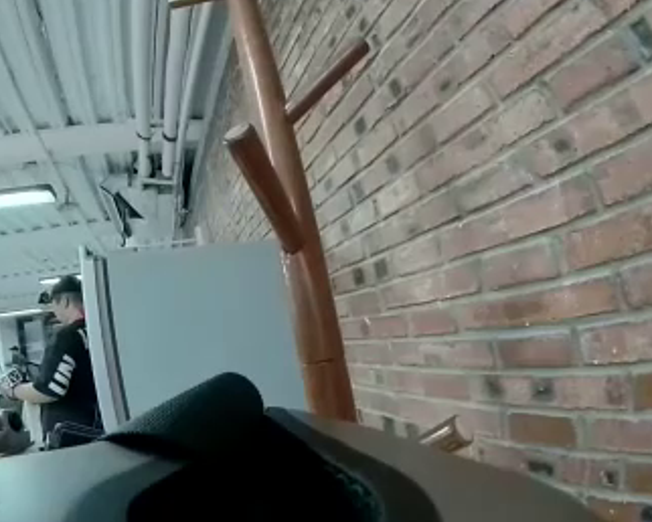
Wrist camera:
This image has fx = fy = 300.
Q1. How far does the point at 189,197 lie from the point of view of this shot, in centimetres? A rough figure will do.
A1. 279

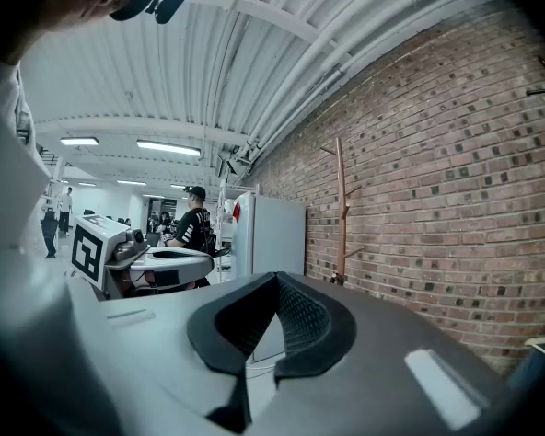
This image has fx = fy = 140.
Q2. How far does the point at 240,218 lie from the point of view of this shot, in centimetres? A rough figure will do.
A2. 111

